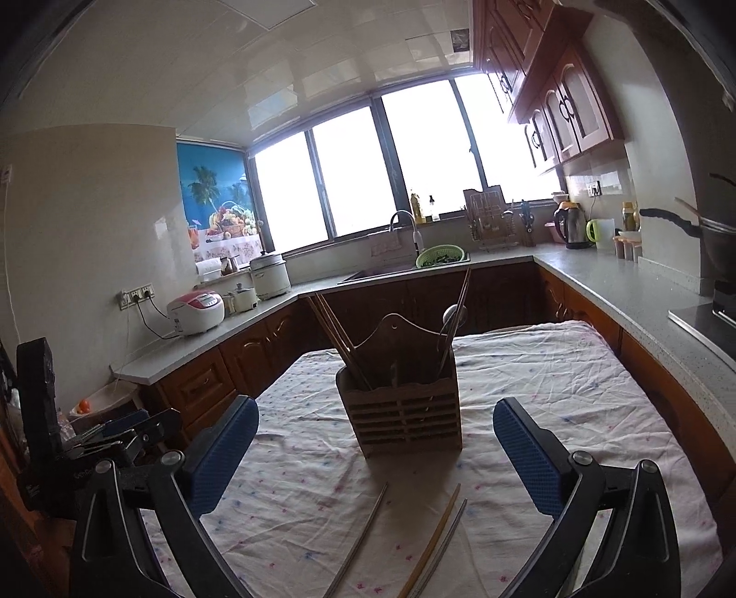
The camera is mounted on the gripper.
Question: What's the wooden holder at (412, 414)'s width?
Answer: Close to 14.6 centimeters.

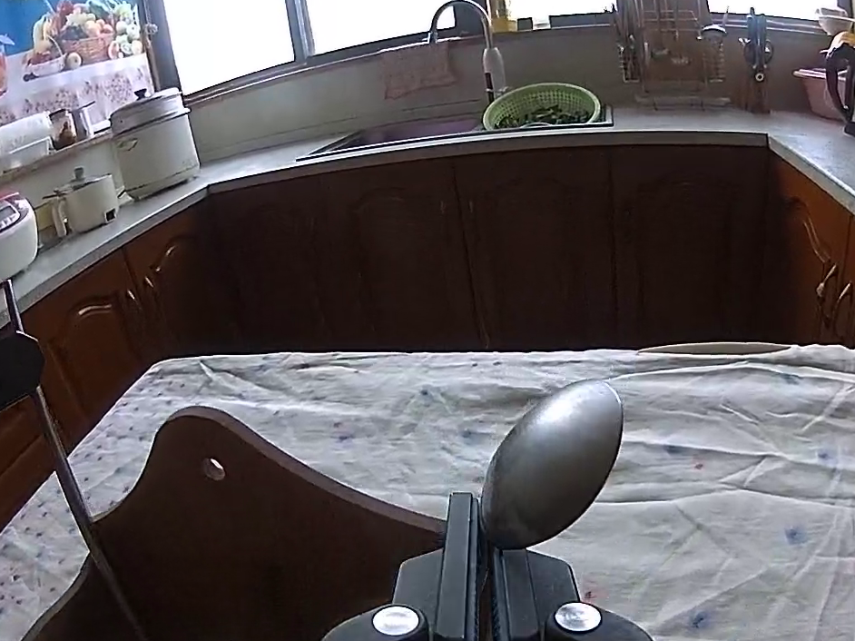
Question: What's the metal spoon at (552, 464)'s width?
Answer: Close to 2.0 centimeters.

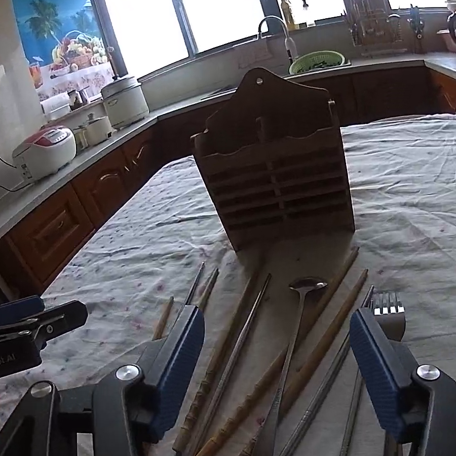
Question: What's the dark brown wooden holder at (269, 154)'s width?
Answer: Close to 14.6 centimeters.

